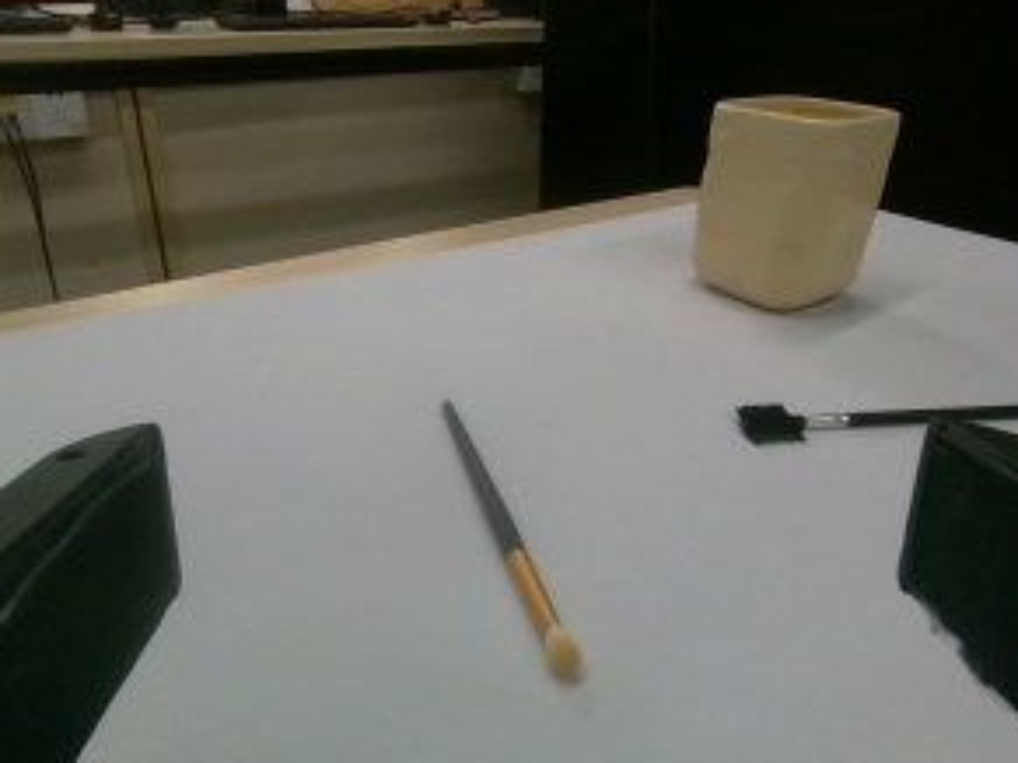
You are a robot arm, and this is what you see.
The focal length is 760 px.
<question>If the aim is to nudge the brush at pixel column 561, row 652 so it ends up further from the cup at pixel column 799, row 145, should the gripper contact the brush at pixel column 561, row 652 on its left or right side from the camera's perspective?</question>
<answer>right</answer>
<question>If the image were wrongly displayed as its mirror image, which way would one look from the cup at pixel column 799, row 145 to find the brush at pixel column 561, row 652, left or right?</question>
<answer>right</answer>
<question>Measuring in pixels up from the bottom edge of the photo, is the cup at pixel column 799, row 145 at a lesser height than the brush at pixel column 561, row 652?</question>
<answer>no</answer>
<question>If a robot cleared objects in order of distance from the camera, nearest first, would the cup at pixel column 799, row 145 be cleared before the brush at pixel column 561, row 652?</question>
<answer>no</answer>
